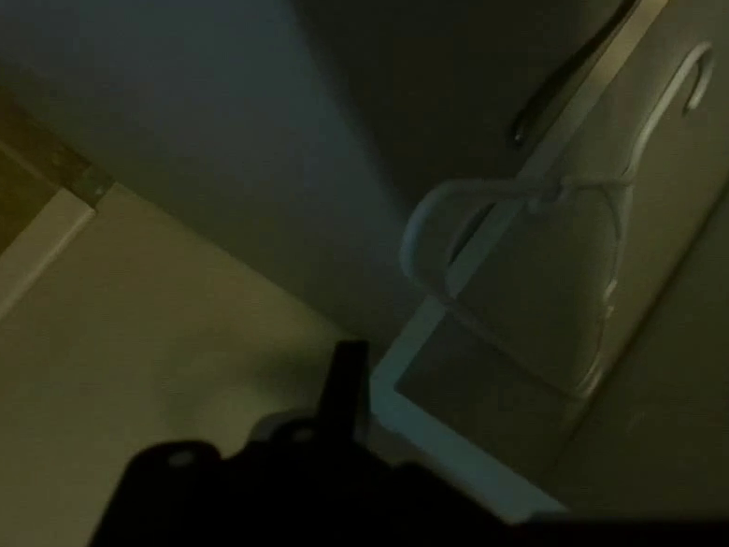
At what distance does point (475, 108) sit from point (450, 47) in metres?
0.04

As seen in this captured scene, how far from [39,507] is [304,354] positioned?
0.36 m

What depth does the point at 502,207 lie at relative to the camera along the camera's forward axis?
0.34 meters

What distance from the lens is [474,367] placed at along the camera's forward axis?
37.8cm

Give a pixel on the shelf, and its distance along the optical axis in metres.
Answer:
(493,395), 0.422 metres

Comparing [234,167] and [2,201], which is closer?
[234,167]

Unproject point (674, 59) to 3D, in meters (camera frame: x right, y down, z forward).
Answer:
(0.191, -0.132, 0.408)

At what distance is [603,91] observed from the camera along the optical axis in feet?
1.15

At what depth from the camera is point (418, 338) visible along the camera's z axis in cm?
31.9

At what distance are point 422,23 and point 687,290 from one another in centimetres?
55.3

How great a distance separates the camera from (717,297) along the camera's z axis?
2.188ft

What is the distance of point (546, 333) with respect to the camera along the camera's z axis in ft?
1.50

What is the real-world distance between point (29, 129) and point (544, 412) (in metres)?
0.78

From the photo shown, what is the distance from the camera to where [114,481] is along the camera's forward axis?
2.777ft

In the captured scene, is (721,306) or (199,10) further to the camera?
(721,306)

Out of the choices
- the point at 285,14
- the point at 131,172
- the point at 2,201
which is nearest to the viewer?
the point at 285,14

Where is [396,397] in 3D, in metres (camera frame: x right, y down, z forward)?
(0.015, 0.056, 0.311)

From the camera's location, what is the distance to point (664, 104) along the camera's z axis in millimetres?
431
